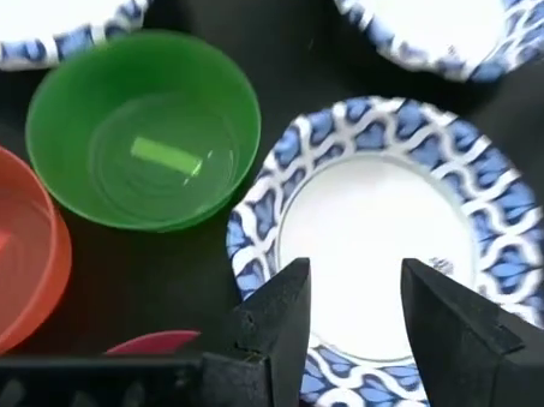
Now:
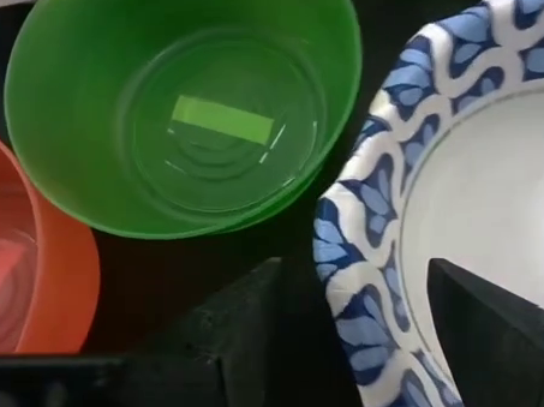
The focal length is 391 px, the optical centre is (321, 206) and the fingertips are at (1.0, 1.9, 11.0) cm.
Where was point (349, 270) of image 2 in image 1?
[246, 249]
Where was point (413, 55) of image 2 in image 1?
[290, 134]
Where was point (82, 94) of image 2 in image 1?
[69, 130]
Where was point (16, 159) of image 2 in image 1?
[29, 165]
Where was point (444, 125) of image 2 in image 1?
[308, 174]
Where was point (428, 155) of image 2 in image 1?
[298, 191]
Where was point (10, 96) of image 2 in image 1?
[31, 126]
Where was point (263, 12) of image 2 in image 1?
[199, 89]
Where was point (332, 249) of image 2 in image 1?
[236, 238]
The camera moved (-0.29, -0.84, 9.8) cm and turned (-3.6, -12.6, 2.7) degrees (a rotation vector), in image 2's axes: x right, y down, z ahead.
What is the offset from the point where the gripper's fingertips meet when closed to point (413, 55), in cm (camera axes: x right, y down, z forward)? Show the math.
In image 1: (290, 134)
Lens distortion: small
Corrected for the turn = (290, 134) rotated by (3.6, 12.6, -2.7) degrees = (373, 107)
Parallax in y = 107 − 55 = 52 px
Pixels from centre = 107 − 206 = -99 px
Depth = (focal length × move down − pixels from centre × move ahead) ÷ parallax = (391 × (-0.84) − (-99) × 9.8) ÷ 52 = (-328.44 − (-970.2)) ÷ 52 = 641.76 ÷ 52 = 12.3 cm
Right of the camera = (x − centre x) × depth ÷ focal length = (413 − 321) × 12.3 ÷ 391 = 2.9 cm
Down from the camera = (y − centre y) × depth ÷ focal length = (55 − 206) × 12.3 ÷ 391 = -4.8 cm
Offset = (right, down, depth) − fingertips = (2.9, -4.8, 12.3) − (1.0, 1.9, 11.0) = (1.9, -6.7, 1.3) cm
Is that point where the fingertips would close? no
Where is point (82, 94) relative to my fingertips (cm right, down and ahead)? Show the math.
In image 1: (69, 130)
Lens distortion: small
Corrected for the turn = (69, 130) rotated by (3.6, 12.6, -2.7) degrees = (171, 123)
Parallax in x = 171 − 82 = 89 px
Pixels from centre = 171 − 321 = -150 px
Depth = (focal length × move right − pixels from centre × move ahead) ÷ parallax = (391 × (-0.29) − (-150) × 9.8) ÷ 89 = (-113.39 − (-1470)) ÷ 89 = 1356.61 ÷ 89 = 15.2 cm
Right of the camera ≈ -9.4 cm
Down from the camera ≈ -4.5 cm
Offset = (right, down, depth) − fingertips = (-9.4, -4.5, 15.2) − (1.0, 1.9, 11.0) = (-10.4, -6.4, 4.2) cm
Is that point where the fingertips would close? no
